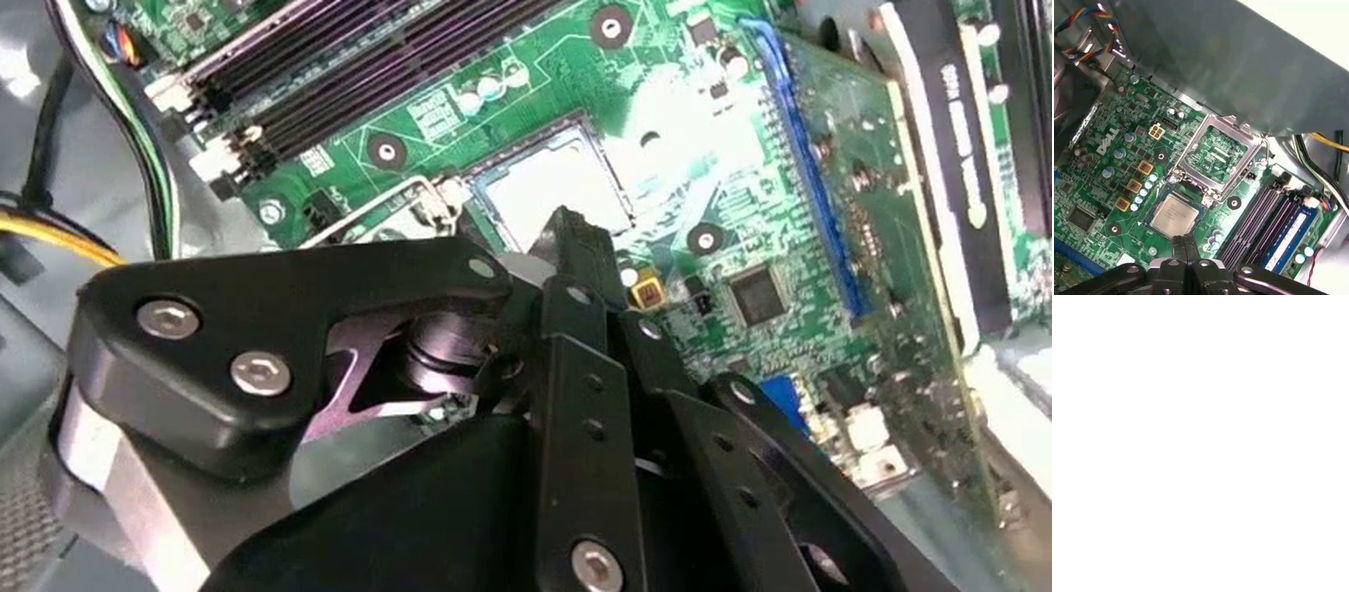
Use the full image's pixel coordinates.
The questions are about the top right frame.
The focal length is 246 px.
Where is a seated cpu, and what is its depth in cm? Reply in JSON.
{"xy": [1174, 216], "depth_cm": 20.7}
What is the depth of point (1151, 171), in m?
0.213
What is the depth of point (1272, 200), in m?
0.208
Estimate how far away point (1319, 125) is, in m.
0.116
